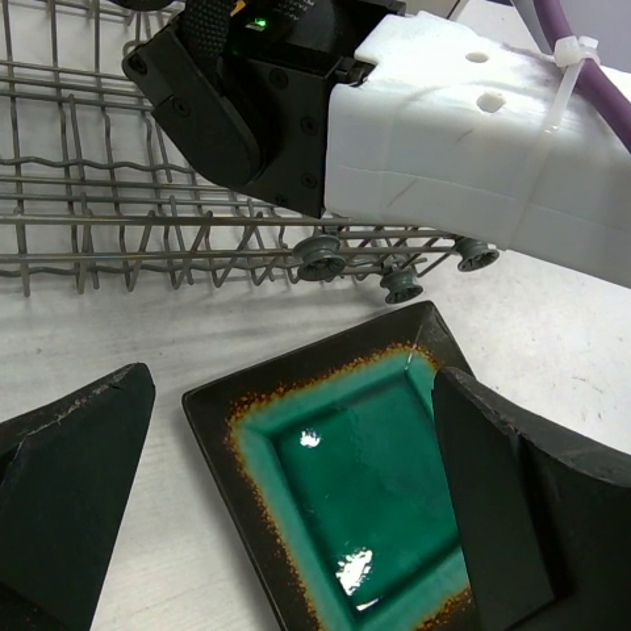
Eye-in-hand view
1. Given the gripper's current pointing direction, how far ahead of the fingertips is the plate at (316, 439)?
6.9 centimetres
